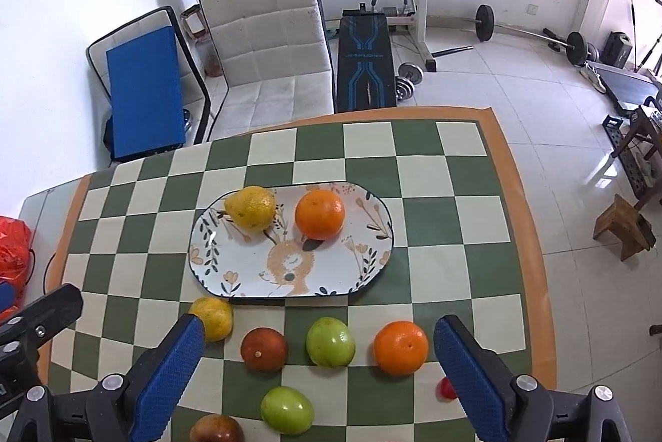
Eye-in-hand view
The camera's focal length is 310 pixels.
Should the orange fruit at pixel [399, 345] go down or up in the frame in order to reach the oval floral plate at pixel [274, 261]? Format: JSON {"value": "up"}
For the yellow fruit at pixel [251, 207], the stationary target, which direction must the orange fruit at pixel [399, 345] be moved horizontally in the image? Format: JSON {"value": "left"}
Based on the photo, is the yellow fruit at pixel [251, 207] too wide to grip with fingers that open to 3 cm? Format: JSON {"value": true}
